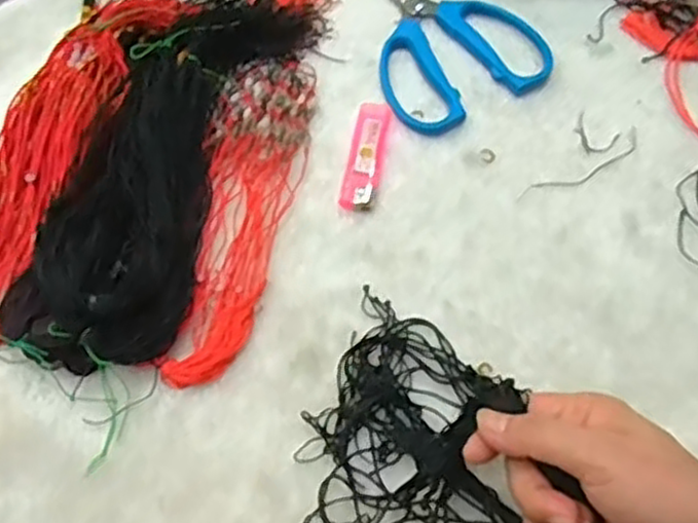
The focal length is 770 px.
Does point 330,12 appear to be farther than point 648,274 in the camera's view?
Yes

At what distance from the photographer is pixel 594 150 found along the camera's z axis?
524 millimetres

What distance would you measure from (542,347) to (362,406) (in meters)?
0.114

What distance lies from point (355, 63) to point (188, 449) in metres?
0.291

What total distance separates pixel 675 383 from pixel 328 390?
0.200m

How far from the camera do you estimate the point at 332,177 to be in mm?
513

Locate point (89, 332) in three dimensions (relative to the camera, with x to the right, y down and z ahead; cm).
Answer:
(-15.0, 4.1, 43.5)

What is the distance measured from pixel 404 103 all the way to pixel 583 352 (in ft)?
0.674

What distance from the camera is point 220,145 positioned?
0.514m

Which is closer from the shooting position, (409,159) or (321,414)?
(321,414)

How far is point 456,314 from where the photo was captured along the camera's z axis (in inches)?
18.69

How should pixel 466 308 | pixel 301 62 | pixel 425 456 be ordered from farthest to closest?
1. pixel 301 62
2. pixel 466 308
3. pixel 425 456

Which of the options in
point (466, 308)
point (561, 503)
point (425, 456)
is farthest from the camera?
point (466, 308)

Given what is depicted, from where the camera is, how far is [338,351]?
0.467 metres

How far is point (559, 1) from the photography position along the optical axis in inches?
22.69

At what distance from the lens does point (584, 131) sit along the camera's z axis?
53.2 centimetres

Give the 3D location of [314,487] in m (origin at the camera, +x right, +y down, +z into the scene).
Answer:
(-0.020, 0.129, 0.438)

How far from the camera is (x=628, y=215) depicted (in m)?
0.506

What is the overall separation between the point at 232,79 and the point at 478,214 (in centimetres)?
18.9

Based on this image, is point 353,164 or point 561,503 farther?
point 353,164

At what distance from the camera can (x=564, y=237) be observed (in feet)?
1.650

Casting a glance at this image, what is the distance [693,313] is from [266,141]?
287 millimetres

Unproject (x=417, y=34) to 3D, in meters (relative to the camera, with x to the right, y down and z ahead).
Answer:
(0.048, -0.162, 0.556)
